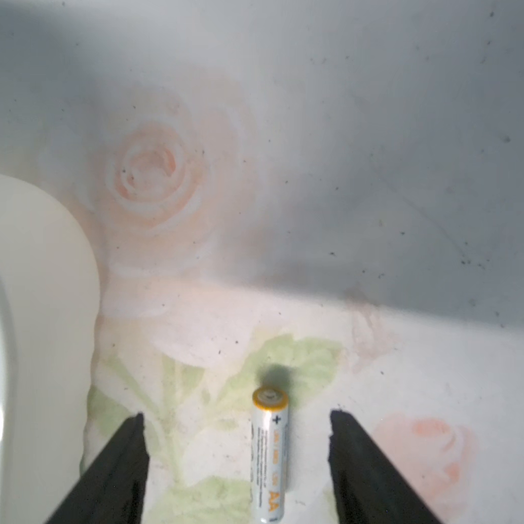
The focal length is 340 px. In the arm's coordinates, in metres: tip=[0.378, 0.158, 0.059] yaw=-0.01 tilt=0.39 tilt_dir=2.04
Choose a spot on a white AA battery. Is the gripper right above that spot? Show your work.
White AA battery: at (270, 401)
Spot straight below the gripper: (250, 349)
Gap right in the picture ≈ 0.009 m
Gap up in the picture ≈ -0.016 m
Picture right, in the arm's axes = (cos(yaw), sin(yaw)) = (cos(-0.01), sin(-0.01)) = (1.000, -0.010)
Picture up, in the arm's axes = (-sin(yaw), cos(yaw)) = (0.010, 1.000)
Move = gap right * picture right + gap up * picture up = 0.009 * (1.000, -0.010) + (-0.016) * (0.010, 1.000) = (0.009, -0.016) m
Target = tip + move = (0.378, 0.158) + (0.009, -0.016) = (0.387, 0.142) m
Length of the move = sqrt(0.009^2 + (-0.016)^2) = 0.018 m
Lined up (within 0.02 m)? 0.018 < 0.02, so yes
